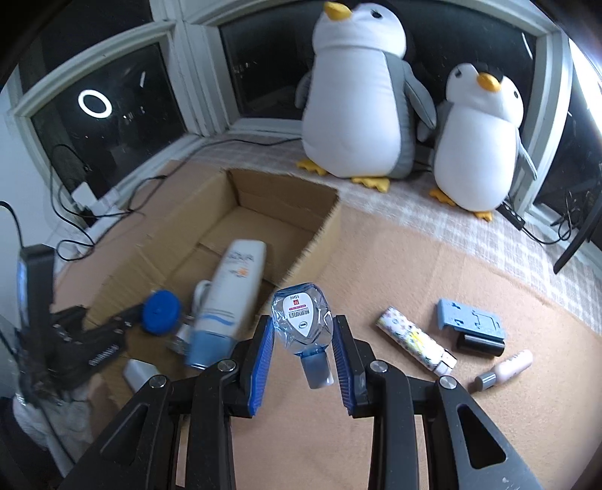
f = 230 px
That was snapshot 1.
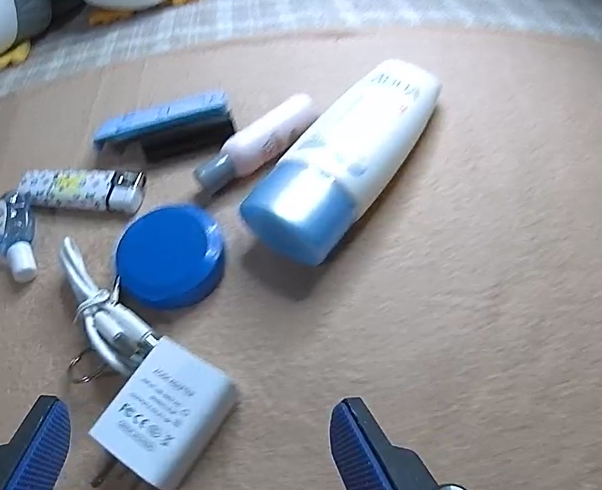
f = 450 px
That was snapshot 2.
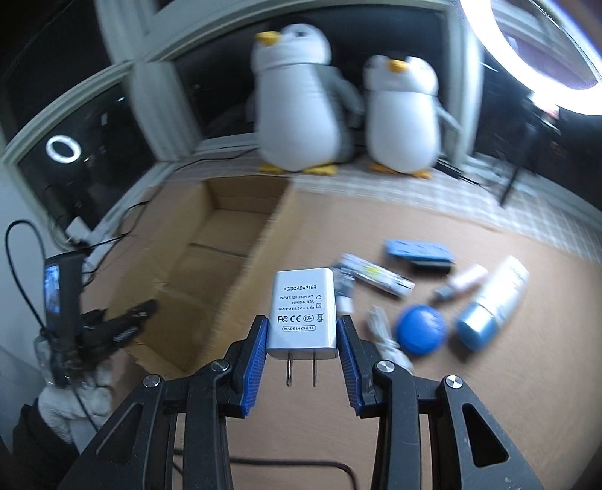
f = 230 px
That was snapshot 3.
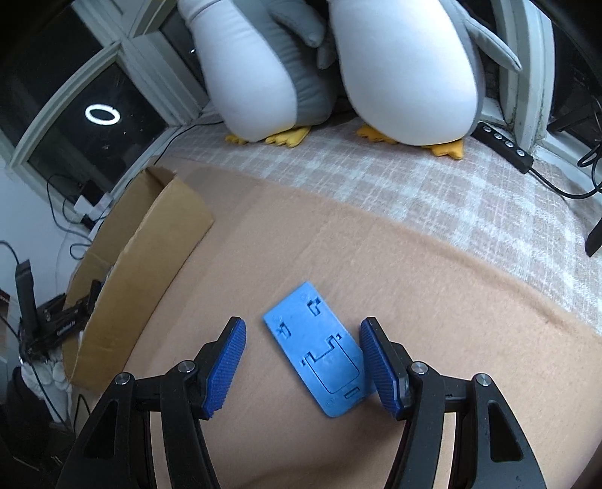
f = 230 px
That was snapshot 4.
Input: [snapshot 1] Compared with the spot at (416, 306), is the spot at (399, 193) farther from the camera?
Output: yes
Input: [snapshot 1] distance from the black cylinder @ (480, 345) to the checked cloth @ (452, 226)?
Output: The distance is about 162 millimeters.
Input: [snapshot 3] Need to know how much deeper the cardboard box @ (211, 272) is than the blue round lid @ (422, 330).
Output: Estimated 100 millimeters.
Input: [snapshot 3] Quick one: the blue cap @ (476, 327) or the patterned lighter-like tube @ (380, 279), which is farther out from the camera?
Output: Probably the patterned lighter-like tube.
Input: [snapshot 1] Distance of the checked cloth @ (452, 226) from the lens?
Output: The camera is 256 millimeters from the checked cloth @ (452, 226).
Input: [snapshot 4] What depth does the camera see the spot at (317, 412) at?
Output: About 110 millimeters.
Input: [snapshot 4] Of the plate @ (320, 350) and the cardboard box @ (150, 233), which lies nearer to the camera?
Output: The closer one is the plate.
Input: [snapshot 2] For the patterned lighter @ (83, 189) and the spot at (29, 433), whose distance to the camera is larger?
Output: It would be the patterned lighter @ (83, 189).
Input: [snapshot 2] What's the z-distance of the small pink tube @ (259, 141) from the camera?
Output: 220 millimeters or so.
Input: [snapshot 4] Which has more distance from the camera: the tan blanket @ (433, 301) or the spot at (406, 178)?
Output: It would be the spot at (406, 178).
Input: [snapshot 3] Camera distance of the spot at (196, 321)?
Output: Maybe 248 millimeters.
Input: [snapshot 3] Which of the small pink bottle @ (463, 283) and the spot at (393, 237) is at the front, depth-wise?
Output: The small pink bottle @ (463, 283) is in front.
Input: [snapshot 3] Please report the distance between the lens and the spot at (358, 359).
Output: I'd say 82 millimeters.
